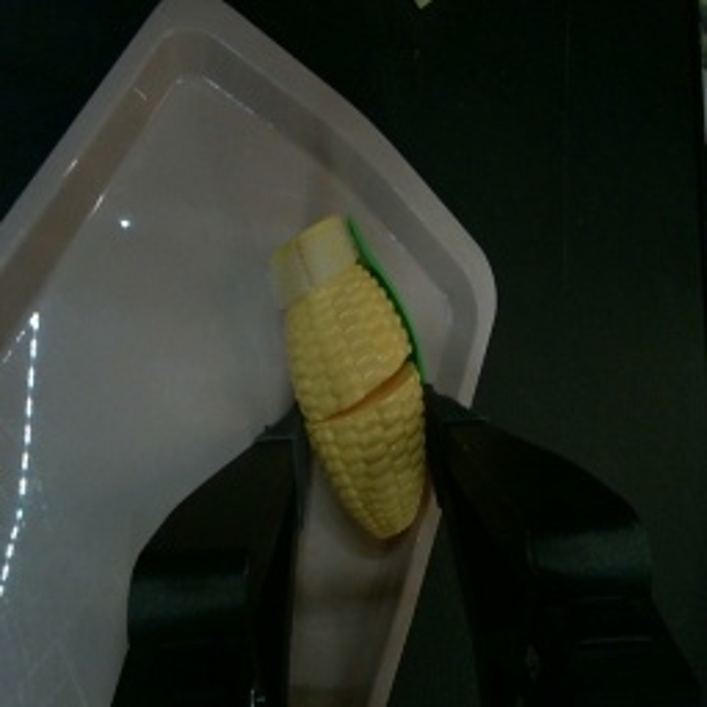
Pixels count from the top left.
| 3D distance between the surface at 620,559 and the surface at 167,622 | 7cm |
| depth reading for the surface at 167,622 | 7cm |
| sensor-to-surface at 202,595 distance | 7cm |
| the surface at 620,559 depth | 7cm |
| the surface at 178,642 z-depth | 7cm |
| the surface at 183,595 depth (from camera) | 7cm |
